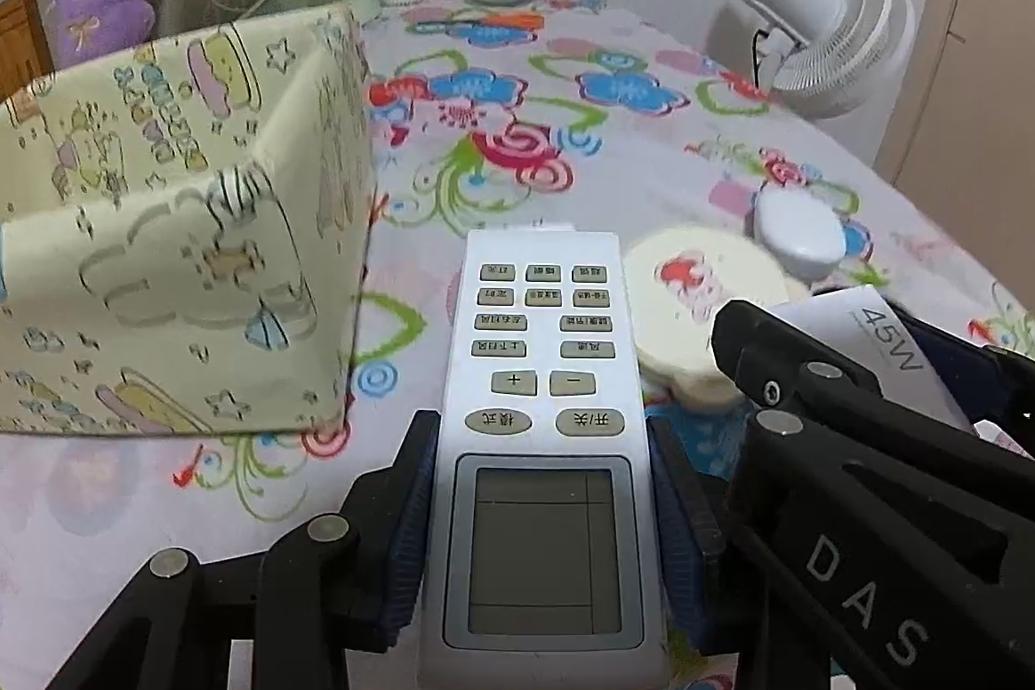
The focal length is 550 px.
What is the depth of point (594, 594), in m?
0.085
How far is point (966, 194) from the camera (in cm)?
93.2
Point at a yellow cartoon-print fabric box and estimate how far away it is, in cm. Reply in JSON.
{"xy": [139, 251], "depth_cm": 10.2}
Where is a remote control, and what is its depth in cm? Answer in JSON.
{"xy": [543, 556], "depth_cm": 9.0}
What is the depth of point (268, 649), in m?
0.049
